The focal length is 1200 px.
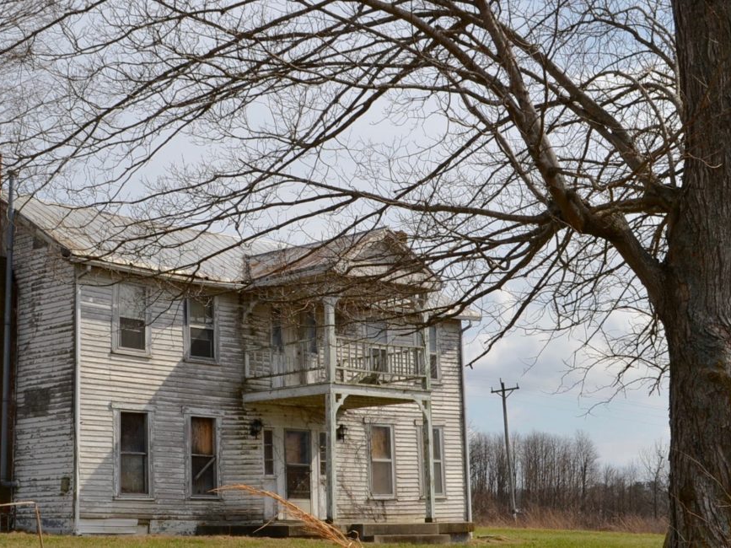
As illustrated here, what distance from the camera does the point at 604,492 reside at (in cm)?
6168

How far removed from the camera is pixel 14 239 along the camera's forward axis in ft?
72.8

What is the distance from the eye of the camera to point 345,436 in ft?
81.1

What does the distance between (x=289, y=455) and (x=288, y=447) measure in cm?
17

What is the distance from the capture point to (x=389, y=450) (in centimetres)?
2578

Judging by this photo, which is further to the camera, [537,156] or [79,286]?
[79,286]

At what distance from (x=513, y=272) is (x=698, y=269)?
1.37 metres

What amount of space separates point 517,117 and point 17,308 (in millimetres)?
16018

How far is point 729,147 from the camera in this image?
791cm

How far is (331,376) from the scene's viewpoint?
21991 mm

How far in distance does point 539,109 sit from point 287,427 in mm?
16669

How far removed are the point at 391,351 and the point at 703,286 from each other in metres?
17.0

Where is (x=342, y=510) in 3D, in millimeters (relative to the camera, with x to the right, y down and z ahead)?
(-456, 4699, 23803)

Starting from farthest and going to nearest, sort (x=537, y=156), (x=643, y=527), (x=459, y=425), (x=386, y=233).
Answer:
(x=643, y=527) → (x=459, y=425) → (x=386, y=233) → (x=537, y=156)

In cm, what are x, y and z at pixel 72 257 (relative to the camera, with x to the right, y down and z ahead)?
(-248, -14, 1002)

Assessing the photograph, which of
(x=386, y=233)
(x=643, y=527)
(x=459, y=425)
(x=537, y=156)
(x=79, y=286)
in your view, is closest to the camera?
(x=537, y=156)

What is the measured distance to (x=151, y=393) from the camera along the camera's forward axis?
21742mm

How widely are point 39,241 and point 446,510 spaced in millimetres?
11265

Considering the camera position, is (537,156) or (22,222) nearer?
(537,156)

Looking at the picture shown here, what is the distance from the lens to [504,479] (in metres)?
61.6

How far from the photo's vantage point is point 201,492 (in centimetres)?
1786

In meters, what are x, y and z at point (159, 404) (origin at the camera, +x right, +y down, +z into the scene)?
(-3.79, 2.40, 21.84)
